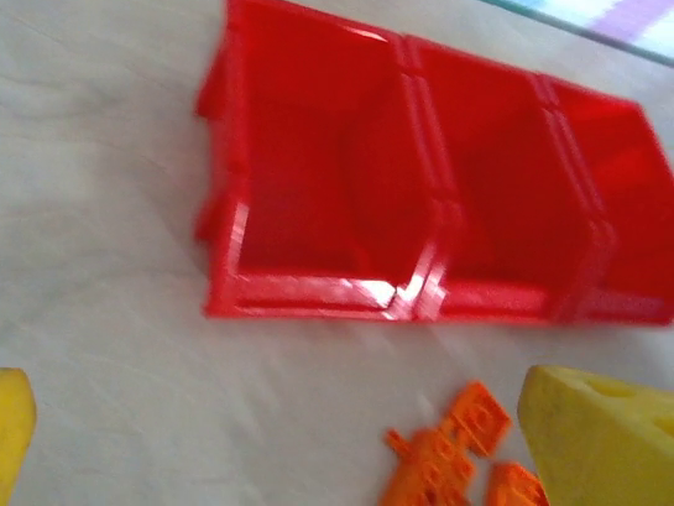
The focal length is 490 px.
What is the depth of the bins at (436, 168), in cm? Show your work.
Real span ≈ 18.1 cm
Opposite edges: (433, 320), (439, 44)
Span in the image = √((439 - 433)² + (320 - 44)²) = 276 px
Depth = focal length × real span / span in the image = 490 × 18.1 / 276 = 32.1 cm
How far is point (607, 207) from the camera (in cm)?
40.7
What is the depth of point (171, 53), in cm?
34.2
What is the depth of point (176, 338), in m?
0.26
